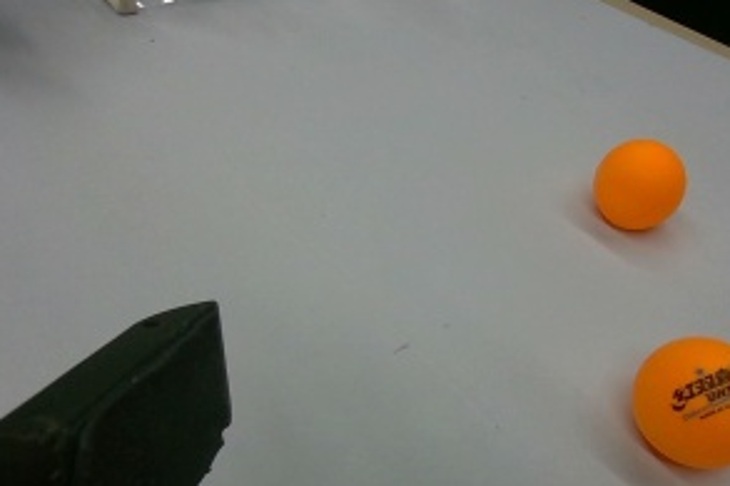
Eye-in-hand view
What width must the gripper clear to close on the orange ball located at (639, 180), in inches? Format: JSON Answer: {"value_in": 1.4}
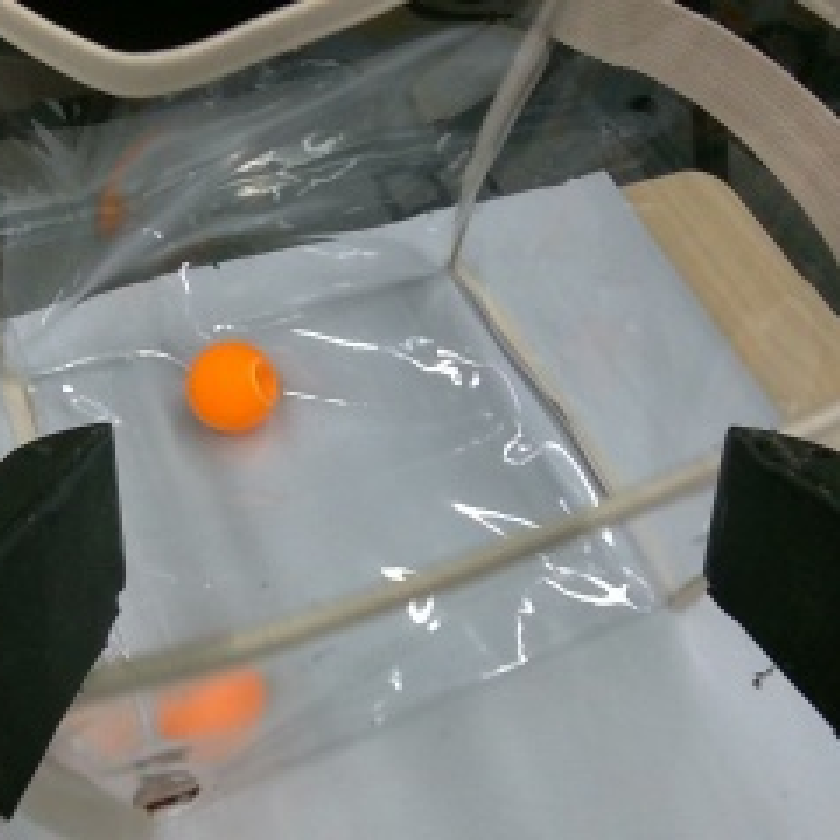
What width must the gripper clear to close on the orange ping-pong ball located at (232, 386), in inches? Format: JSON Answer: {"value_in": 1.6}
